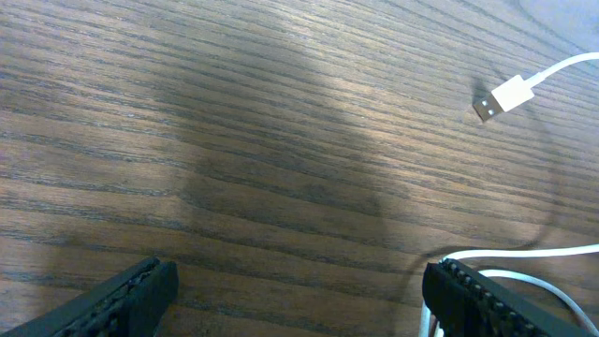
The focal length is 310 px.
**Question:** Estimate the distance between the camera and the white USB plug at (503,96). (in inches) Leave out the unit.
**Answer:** 6.6

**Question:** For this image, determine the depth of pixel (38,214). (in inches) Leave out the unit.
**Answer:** 3.8

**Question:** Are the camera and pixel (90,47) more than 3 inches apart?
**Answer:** yes

